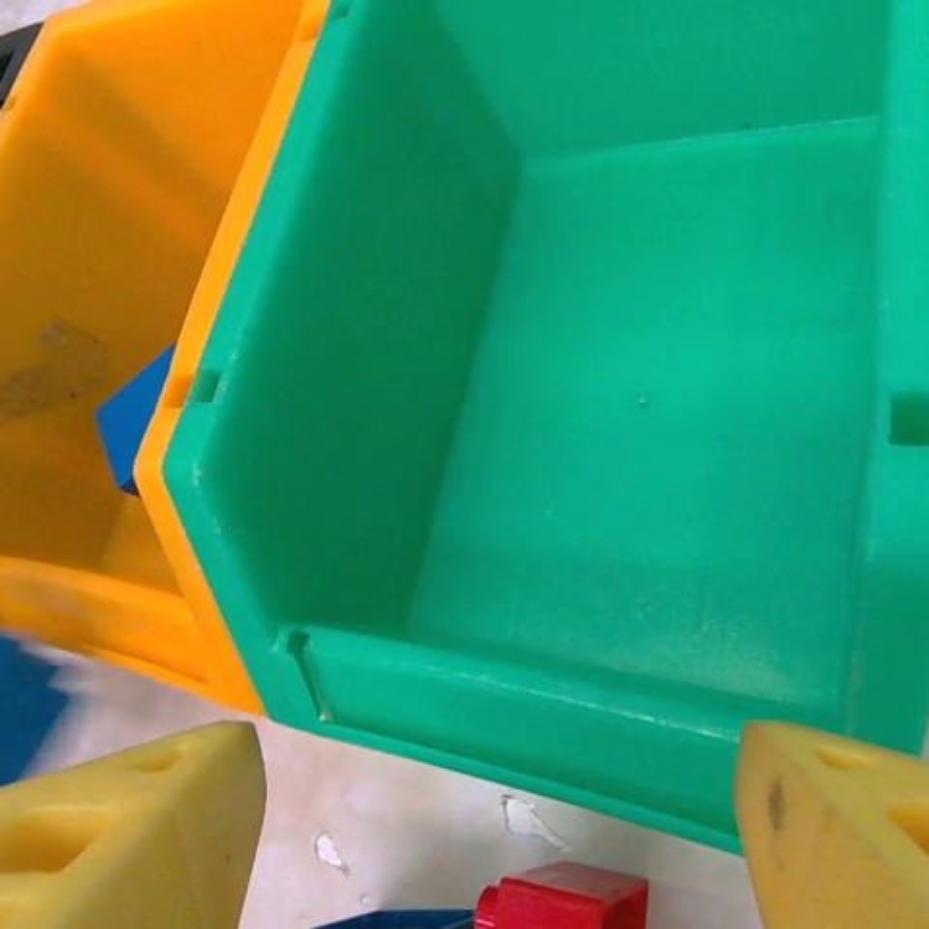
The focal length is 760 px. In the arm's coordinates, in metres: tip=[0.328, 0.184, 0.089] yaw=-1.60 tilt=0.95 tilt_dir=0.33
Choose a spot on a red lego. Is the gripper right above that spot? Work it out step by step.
Red lego: pixel (566, 895)
Spot straight below the gripper: (605, 772)
Error right in the image ≈ -0.011 m
Error up in the image ≈ -0.019 m
Image right, in the arm's axes = (cos(yaw), sin(yaw)) = (cos(-1.60), sin(-1.60)) = (-0.029, -1.000)
Image up, in the arm's axes = (-sin(yaw), cos(yaw)) = (1.000, -0.029)
Move = error right · image right + error up · image up = -0.011 · (-0.029, -1.000) + (-0.019) · (1.000, -0.029) = (-0.019, 0.012) m
Target = tip + move = (0.328, 0.184) + (-0.019, 0.012) = (0.309, 0.196) m
Length of the move = √((-0.019)² + 0.012²) = 0.022 m
Lined up (within 0.02 m)? 0.022 ≥ 0.02, so no
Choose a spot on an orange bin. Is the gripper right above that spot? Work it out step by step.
Orange bin: pixel (101, 213)
Spot straight below the gripper: (605, 772)
Error right in the image ≈ -0.149 m
Error up in the image ≈ 0.167 m
Image right, in the arm's axes = (cos(yaw), sin(yaw)) = (cos(-1.60), sin(-1.60)) = (-0.029, -1.000)
Image up, in the arm's axes = (-sin(yaw), cos(yaw)) = (1.000, -0.029)
Move = error right · image right + error up · image up = -0.149 · (-0.029, -1.000) + 0.167 · (1.000, -0.029) = (0.171, 0.144) m
Target = tip + move = (0.328, 0.184) + (0.171, 0.144) = (0.499, 0.328) m
Length of the move = √(0.171² + 0.144²) = 0.224 m
Lined up (within 0.02 m)? 0.224 ≥ 0.02, so no
